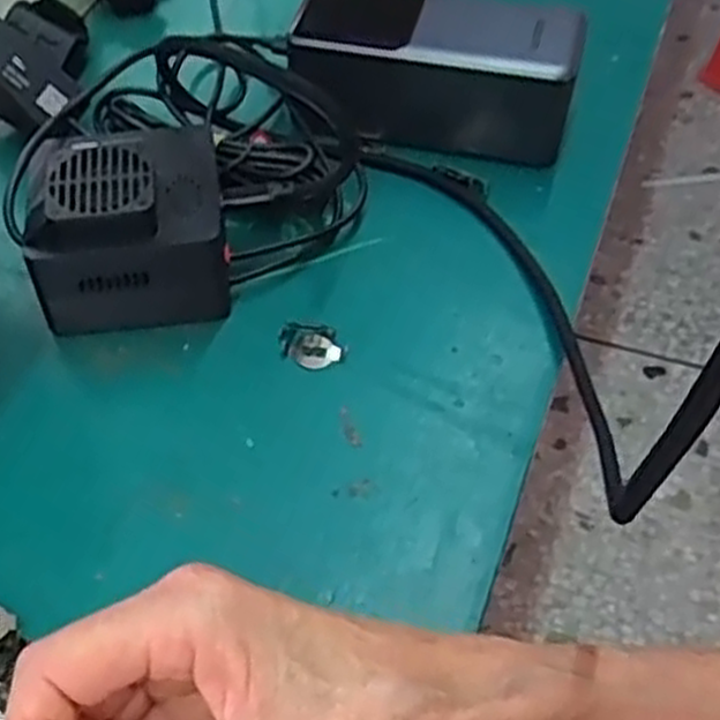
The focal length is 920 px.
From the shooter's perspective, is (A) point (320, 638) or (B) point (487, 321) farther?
(B) point (487, 321)

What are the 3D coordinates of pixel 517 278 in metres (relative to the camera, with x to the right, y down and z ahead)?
(0.066, -0.033, 0.398)

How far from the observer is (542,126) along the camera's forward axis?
1.416 feet

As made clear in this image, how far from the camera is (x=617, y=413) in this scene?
130.7cm

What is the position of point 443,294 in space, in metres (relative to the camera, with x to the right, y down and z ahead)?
(0.035, -0.027, 0.395)

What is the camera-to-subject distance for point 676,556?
116.8cm

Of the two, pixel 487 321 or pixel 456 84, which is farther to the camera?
pixel 456 84

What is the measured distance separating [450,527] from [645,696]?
0.088m

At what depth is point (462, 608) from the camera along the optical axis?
0.305 metres

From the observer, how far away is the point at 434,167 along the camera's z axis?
442 millimetres

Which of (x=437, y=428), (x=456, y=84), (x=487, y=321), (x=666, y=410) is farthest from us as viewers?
(x=666, y=410)

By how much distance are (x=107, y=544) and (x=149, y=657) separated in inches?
4.20

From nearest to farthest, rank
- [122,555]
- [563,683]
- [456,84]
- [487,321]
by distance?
1. [563,683]
2. [122,555]
3. [487,321]
4. [456,84]

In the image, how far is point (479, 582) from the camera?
31.1 cm

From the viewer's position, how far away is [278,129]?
0.455 m

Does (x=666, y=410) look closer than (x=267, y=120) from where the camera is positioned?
No

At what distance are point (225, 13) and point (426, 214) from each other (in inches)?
9.43

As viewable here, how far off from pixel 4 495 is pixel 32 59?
215 mm

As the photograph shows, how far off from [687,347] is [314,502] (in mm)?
1185

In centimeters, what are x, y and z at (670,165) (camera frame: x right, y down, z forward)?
(53.2, -33.0, 166.5)

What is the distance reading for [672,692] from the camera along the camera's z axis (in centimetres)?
26.5

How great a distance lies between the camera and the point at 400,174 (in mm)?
443
